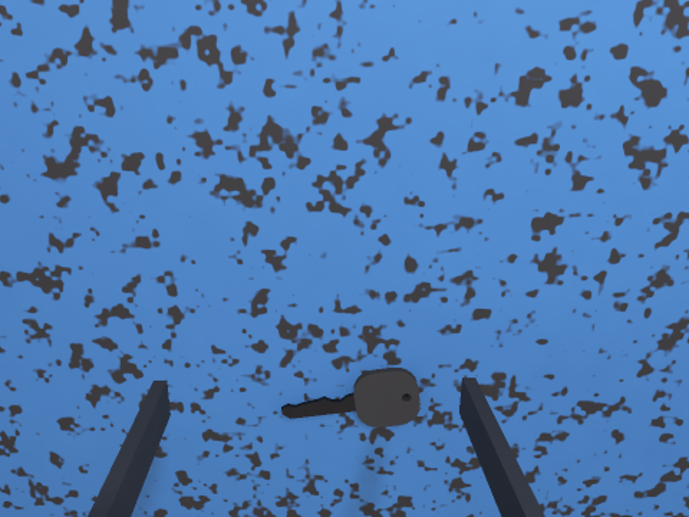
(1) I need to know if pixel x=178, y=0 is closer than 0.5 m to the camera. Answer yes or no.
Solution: yes
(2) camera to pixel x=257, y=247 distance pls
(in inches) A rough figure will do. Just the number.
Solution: 9
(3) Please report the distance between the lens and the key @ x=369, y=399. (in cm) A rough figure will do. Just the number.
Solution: 25
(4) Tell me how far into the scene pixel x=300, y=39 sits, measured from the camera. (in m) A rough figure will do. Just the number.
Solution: 0.20
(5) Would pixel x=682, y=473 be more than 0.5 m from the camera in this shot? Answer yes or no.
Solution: no
